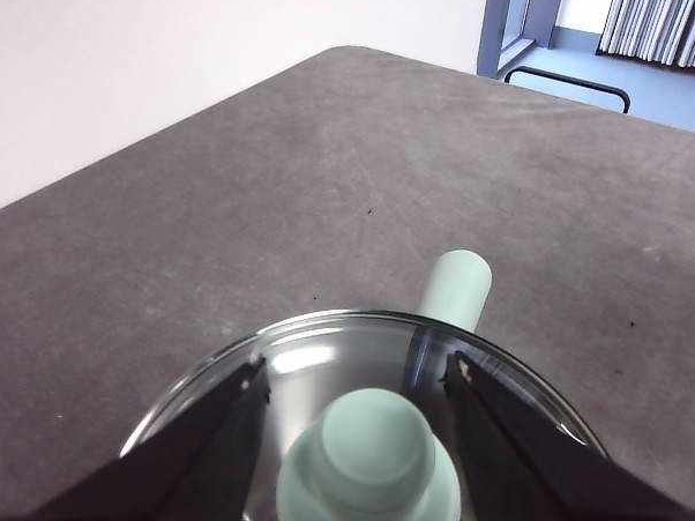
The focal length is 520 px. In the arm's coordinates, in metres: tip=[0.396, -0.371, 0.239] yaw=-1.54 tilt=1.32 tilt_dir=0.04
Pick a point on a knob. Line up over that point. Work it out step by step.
Knob: pixel (366, 458)
Spot straight below the gripper: (365, 416)
Gap right in the image ≈ 0.001 m
Gap up in the image ≈ -0.010 m
Image right, in the arm's axes = (cos(yaw), sin(yaw)) = (cos(-1.54), sin(-1.54)) = (0.031, -1.000)
Image up, in the arm's axes = (-sin(yaw), cos(yaw)) = (1.000, 0.031)
Move = gap right × image right + gap up × image up = 0.001 × (0.031, -1.000) + (-0.010) × (1.000, 0.031) = (-0.010, -0.001) m
New position = tip + move = (0.396, -0.371) + (-0.010, -0.001) = (0.386, -0.372) m
Distance to move = √((-0.010)² + (-0.001)²) = 0.010 m
Already lined up (within 0.02 m)? 0.010 < 0.02, so yes
